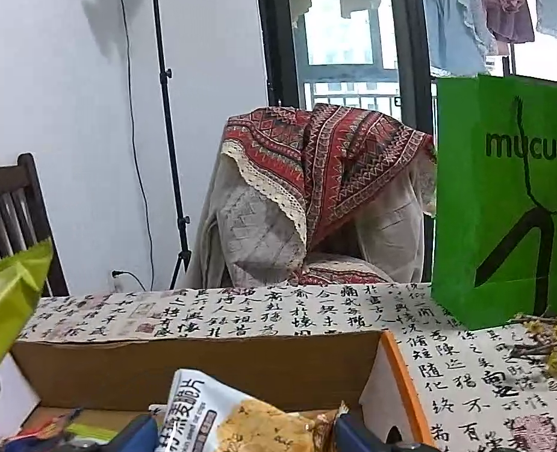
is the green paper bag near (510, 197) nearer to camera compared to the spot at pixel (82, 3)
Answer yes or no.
Yes
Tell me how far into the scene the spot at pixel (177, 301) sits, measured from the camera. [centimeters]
Around 56.2cm
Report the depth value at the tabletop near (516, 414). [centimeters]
Around 30.0cm
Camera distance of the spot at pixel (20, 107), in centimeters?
Around 106.3cm
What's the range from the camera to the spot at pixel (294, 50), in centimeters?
Around 182.0cm
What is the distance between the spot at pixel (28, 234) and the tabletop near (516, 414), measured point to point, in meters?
Around 1.108m
